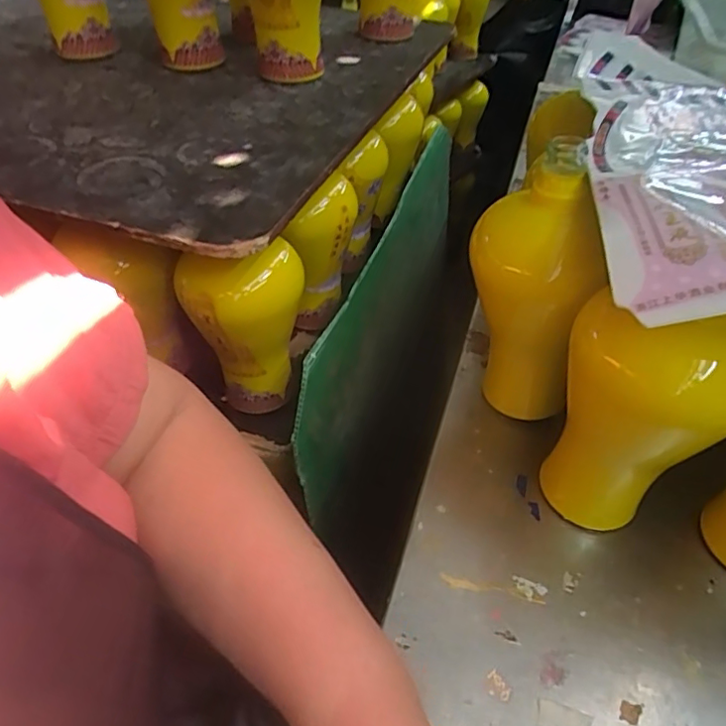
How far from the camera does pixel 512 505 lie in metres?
0.409

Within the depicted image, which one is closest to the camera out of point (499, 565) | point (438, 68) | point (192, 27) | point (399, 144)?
point (499, 565)

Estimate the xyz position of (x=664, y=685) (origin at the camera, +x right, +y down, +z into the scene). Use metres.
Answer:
(0.173, 0.185, 0.319)

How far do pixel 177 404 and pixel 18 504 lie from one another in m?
0.131

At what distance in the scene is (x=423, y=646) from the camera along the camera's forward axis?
0.335 meters

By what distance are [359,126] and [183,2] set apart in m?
0.209

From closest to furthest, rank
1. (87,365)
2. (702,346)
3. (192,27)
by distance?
(87,365) → (702,346) → (192,27)

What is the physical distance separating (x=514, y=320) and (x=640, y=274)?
5.02 inches

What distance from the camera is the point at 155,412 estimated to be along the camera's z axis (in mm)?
321

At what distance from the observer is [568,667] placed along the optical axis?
32.7 cm

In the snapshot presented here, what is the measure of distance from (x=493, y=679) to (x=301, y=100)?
19.59 inches

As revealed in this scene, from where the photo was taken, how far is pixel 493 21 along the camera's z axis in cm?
116.6

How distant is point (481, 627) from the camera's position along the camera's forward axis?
34.3cm

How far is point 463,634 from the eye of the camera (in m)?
0.340

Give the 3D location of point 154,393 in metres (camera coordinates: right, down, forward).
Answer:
(-0.119, 0.017, 0.325)

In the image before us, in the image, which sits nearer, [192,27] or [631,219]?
[631,219]

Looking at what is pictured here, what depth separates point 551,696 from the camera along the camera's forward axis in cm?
31.6

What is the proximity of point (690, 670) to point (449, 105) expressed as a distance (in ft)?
3.415

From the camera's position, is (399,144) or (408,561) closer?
(408,561)

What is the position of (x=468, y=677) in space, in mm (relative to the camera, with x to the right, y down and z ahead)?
(61, 181, 322)

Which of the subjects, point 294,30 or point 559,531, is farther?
point 294,30

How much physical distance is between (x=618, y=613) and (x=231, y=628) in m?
0.243

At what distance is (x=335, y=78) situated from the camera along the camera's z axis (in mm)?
578
